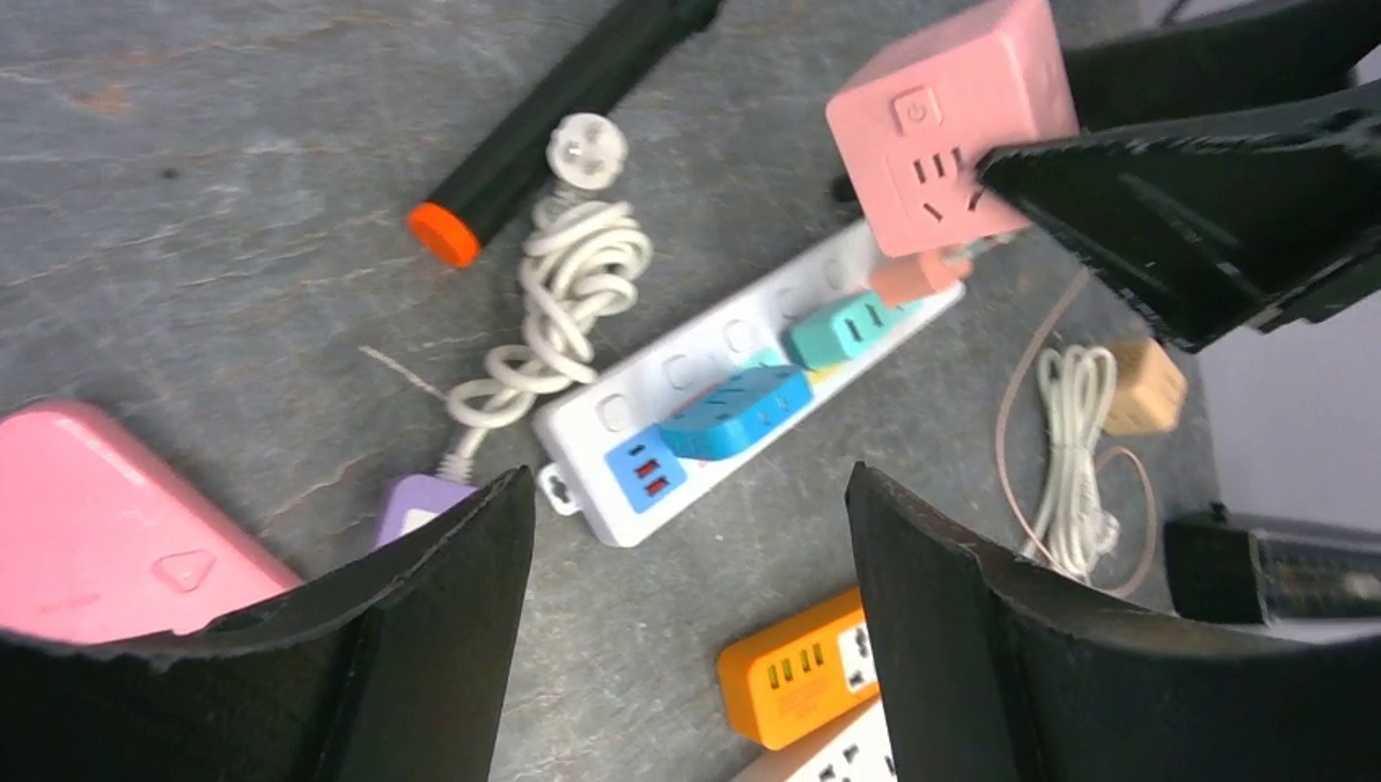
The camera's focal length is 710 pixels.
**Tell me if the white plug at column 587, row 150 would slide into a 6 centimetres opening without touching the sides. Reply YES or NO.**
YES

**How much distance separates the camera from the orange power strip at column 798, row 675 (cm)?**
37.4 centimetres

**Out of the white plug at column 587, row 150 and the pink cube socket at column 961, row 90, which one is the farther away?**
The white plug

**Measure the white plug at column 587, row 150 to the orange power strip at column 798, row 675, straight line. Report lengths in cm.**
28.7 centimetres

